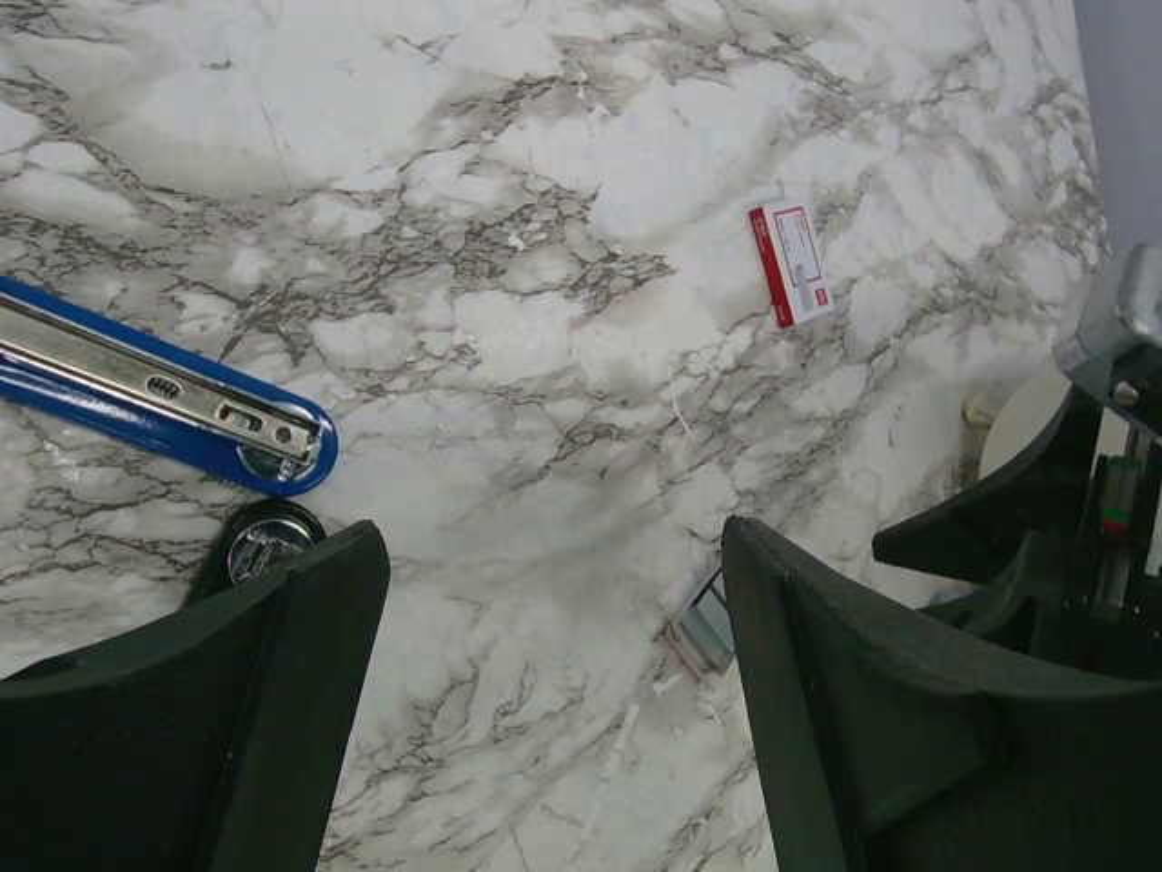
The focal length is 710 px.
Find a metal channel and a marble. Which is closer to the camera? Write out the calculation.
Metal channel: pixel (42, 340), depth ≈ 20.3 cm
Marble: pixel (454, 218), depth ≈ 30.1 cm
Depths: 20.3 < 30.1
Closer to the camera: metal channel
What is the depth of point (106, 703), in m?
0.06
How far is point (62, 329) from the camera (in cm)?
20.6
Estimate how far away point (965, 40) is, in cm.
53.8
